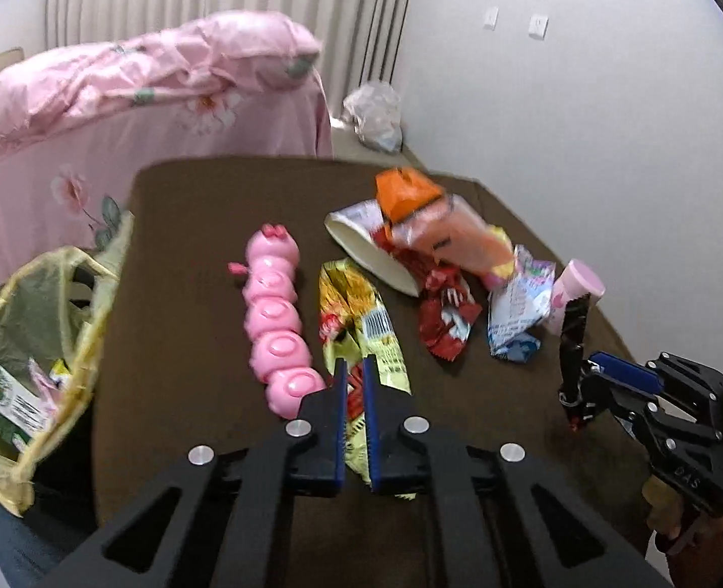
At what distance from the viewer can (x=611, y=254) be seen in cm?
61.6

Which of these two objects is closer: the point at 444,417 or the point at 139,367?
the point at 139,367

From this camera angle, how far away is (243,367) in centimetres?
17.0

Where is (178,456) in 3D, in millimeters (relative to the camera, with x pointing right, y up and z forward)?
(-94, -84, 123)

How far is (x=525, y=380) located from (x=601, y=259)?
0.693 meters

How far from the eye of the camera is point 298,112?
422 mm

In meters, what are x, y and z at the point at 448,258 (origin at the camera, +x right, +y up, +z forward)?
(0.066, 0.027, 0.227)

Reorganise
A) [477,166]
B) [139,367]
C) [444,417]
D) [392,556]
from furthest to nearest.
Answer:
[477,166]
[444,417]
[139,367]
[392,556]

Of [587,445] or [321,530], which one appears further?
[587,445]

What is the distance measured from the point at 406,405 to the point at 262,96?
466 millimetres

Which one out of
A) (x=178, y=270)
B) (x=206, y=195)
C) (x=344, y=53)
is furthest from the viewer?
(x=344, y=53)

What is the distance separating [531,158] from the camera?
85.9cm

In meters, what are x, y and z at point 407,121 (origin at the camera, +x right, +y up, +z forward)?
(0.293, 1.074, 1.704)

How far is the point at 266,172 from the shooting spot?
0.342 meters

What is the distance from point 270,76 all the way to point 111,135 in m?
0.282

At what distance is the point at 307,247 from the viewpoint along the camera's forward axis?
0.263m

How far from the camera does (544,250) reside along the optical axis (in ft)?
1.341

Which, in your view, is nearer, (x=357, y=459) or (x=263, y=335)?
(x=357, y=459)

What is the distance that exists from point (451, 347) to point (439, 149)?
1471 millimetres

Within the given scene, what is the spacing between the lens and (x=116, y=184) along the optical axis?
389 mm

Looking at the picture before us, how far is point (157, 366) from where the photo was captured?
15.3cm

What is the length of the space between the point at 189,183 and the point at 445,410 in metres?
0.335

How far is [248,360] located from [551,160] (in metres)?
1.010
